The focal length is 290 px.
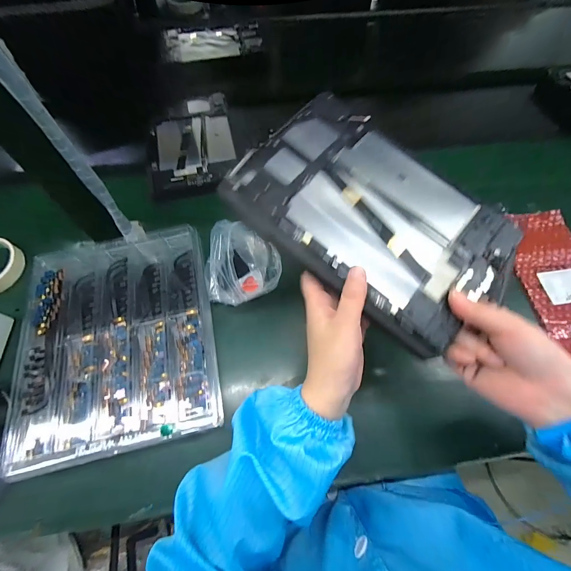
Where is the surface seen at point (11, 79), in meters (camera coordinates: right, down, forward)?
(-0.231, -0.174, 0.248)

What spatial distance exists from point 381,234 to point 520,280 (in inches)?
12.11

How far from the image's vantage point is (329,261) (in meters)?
0.25

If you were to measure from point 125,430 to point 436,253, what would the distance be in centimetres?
35.9

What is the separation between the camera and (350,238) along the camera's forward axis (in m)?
0.26

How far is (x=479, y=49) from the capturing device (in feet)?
3.42

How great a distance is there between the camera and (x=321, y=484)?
0.694 ft

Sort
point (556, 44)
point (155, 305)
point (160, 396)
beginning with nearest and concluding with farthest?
point (160, 396)
point (155, 305)
point (556, 44)

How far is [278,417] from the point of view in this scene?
236 millimetres

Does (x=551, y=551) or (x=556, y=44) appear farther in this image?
(x=556, y=44)

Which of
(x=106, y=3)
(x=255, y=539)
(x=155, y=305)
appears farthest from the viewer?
(x=106, y=3)

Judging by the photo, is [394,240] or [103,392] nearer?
[394,240]

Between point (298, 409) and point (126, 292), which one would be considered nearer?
point (298, 409)

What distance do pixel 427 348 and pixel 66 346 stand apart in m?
0.40

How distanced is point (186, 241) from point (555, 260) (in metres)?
0.56

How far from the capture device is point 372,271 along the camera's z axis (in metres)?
0.25

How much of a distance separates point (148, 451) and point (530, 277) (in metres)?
0.57

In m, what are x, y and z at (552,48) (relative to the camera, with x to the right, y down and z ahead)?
(1.029, -0.911, 1.122)

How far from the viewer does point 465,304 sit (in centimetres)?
23.7

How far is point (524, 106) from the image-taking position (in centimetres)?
67.9

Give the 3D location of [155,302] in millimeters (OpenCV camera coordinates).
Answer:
(-170, 23, 380)

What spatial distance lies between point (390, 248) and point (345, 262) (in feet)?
0.14

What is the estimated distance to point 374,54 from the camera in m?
0.92
